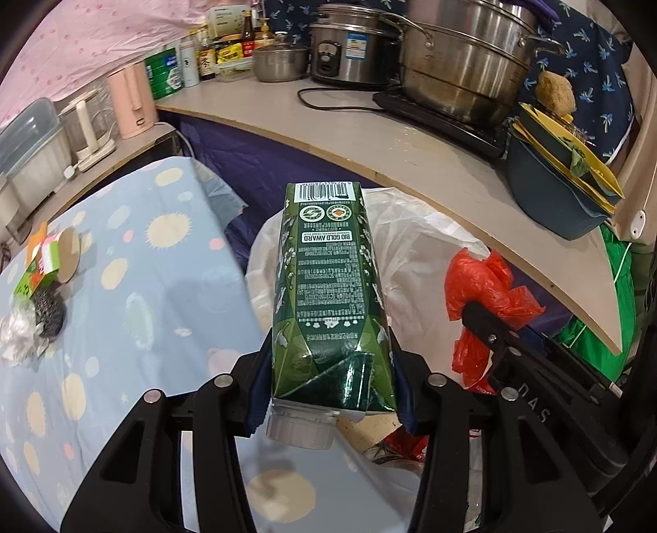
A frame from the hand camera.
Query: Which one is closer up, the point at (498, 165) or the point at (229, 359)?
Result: The point at (229, 359) is nearer.
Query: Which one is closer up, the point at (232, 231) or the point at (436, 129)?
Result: The point at (436, 129) is nearer.
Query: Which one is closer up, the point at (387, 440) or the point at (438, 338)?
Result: The point at (438, 338) is nearer.
